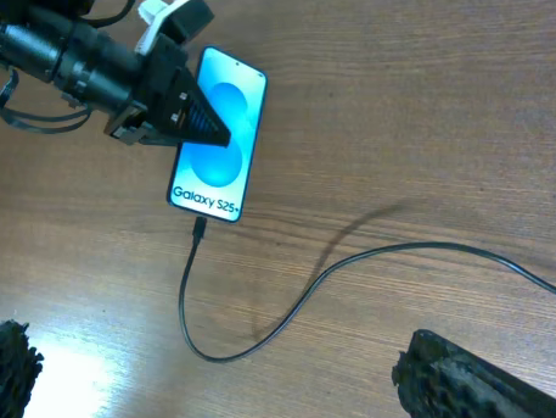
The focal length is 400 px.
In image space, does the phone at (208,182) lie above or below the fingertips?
Above
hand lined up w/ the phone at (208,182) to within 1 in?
No
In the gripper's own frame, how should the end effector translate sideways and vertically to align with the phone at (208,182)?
Left 0.5 in, down 2.7 in
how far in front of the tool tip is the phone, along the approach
10.9 in
